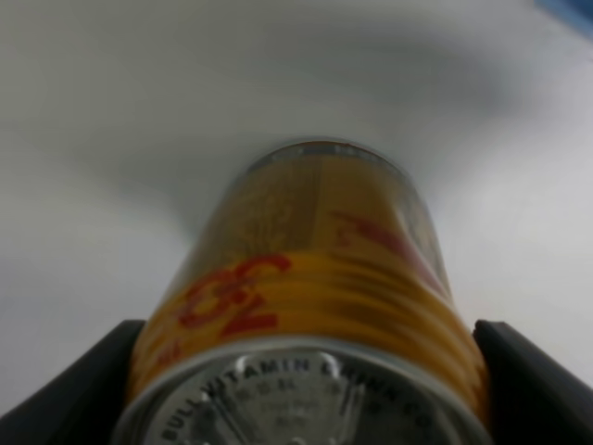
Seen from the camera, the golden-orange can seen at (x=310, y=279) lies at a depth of 8.8cm.
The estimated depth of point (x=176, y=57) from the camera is 14.9cm.
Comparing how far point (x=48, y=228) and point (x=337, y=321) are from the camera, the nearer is point (x=337, y=321).
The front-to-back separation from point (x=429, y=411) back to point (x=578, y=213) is 7.4cm.
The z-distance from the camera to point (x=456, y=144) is 15.2cm.
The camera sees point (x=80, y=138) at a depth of 16.2cm.
